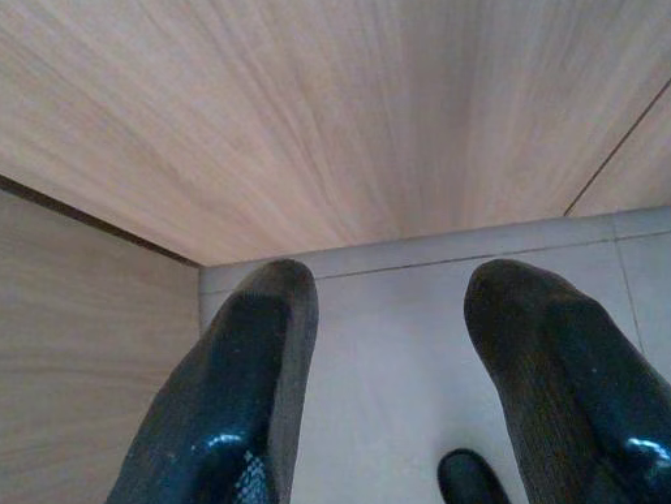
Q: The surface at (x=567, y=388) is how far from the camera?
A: 6.3 cm.
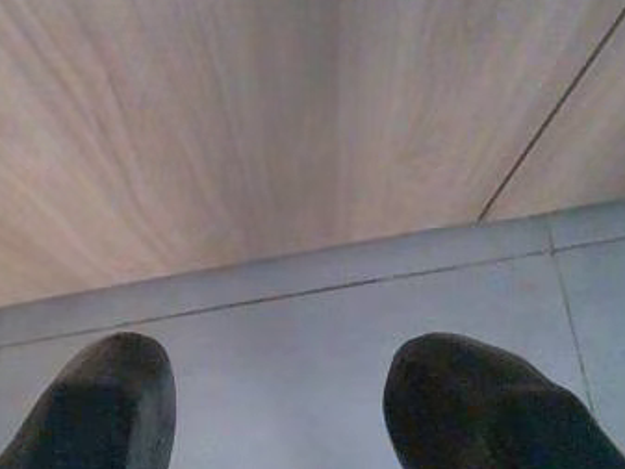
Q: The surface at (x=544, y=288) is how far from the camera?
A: 70.4 cm.
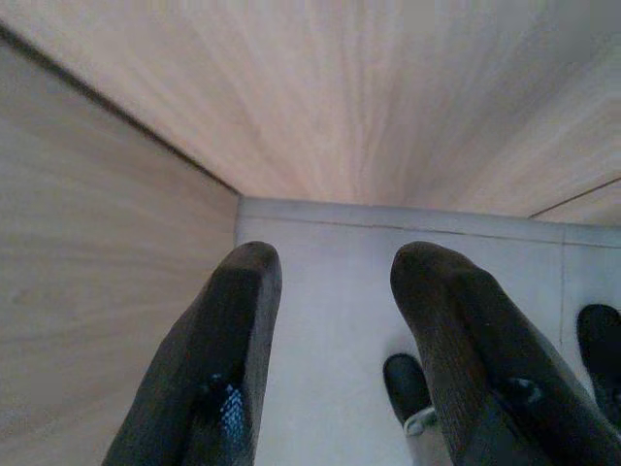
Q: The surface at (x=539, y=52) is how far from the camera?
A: 20.7 cm.
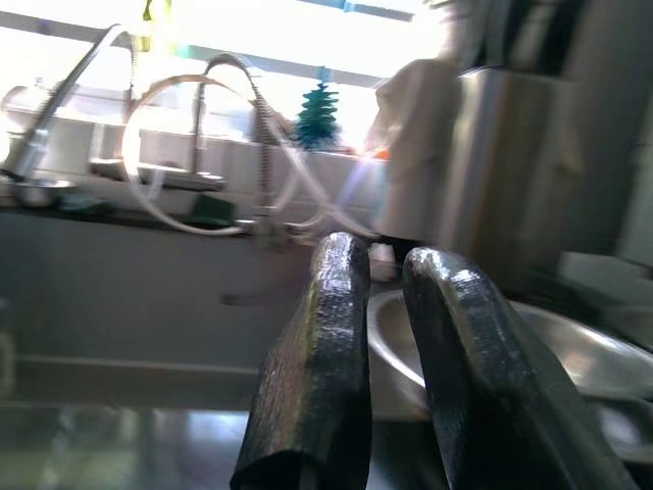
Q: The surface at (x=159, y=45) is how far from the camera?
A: 59.5 cm.
